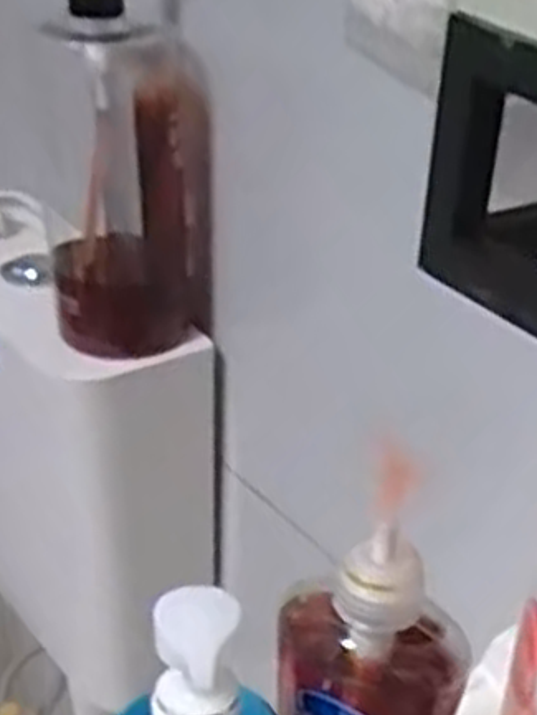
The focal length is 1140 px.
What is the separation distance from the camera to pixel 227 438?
35.48 inches

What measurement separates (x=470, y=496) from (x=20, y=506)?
626 millimetres

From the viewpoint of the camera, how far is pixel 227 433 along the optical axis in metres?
0.902

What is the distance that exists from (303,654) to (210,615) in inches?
2.94

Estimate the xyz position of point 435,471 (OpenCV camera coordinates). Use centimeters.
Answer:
(14.5, 9.8, 97.9)

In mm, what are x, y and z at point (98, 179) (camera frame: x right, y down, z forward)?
(-117, -122, 846)

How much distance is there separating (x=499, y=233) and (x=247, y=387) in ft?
1.424

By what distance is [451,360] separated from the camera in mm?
948

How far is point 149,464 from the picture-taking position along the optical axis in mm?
1427

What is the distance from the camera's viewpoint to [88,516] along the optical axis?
4.744 feet

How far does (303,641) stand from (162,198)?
1.343 ft

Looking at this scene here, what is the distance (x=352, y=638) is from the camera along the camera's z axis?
1.494 ft

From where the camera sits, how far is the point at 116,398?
1326mm

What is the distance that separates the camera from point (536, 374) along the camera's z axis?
0.971 metres

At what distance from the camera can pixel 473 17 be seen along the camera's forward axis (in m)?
0.424

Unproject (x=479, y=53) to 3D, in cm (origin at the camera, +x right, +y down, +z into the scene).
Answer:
(7.7, -10.8, 42.6)

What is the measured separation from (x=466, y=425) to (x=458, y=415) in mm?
12
